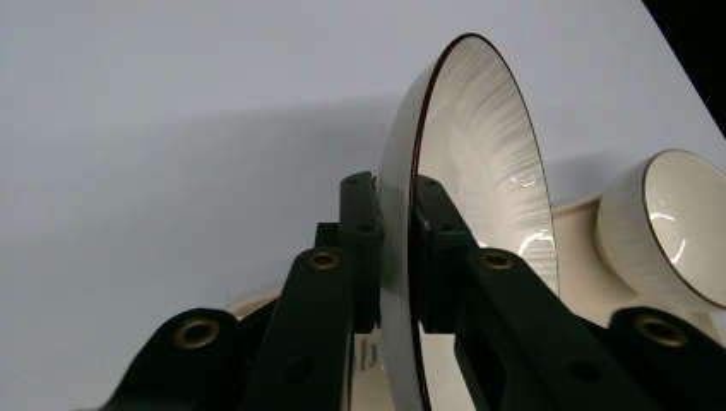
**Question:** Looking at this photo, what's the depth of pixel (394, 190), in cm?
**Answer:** approximately 9.9 centimetres

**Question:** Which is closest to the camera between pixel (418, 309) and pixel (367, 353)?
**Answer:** pixel (418, 309)

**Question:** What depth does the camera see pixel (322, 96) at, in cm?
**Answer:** approximately 26.4 centimetres

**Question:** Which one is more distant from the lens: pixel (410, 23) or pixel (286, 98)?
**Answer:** pixel (410, 23)

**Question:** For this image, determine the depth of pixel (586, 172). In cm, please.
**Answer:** approximately 33.2 centimetres

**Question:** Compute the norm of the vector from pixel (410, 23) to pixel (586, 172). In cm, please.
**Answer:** approximately 20.5 centimetres

